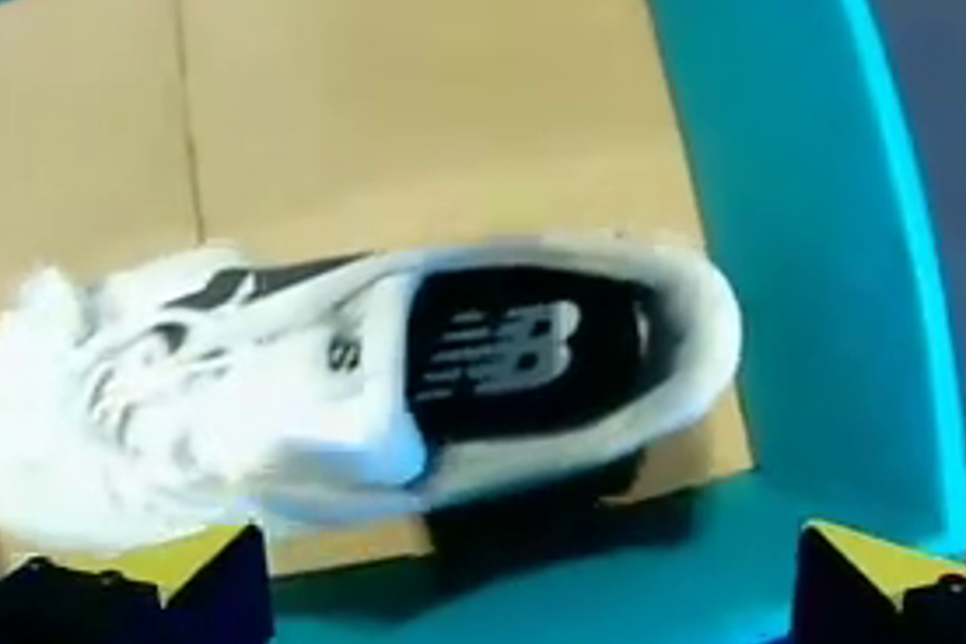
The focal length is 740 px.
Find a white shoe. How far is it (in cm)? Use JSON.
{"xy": [383, 365], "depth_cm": 17.1}
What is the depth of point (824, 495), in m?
0.242
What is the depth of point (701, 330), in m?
0.183
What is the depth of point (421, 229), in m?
0.296
